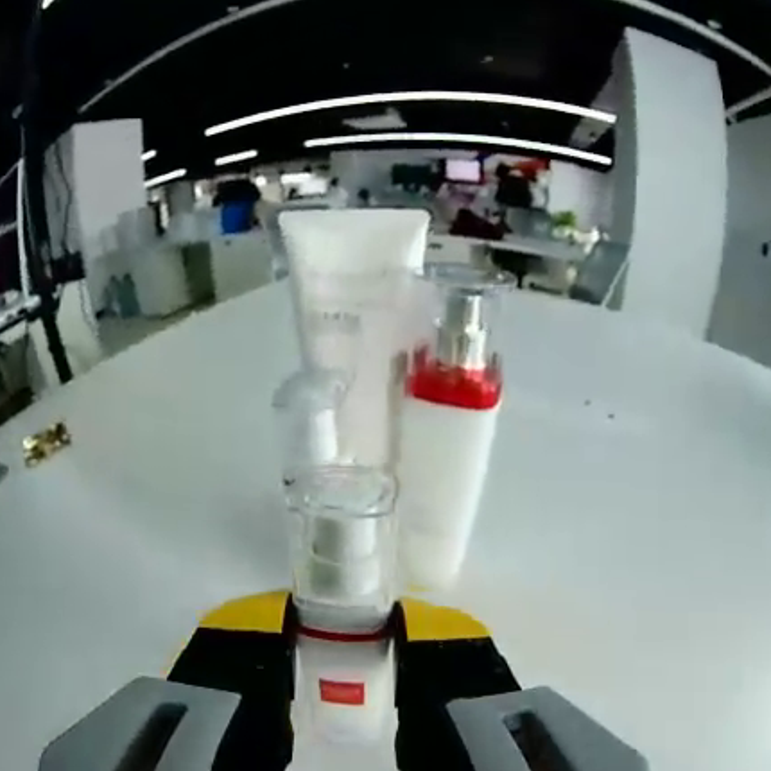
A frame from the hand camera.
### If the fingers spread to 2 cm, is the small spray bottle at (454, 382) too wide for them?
yes

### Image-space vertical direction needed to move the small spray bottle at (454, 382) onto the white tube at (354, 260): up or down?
up

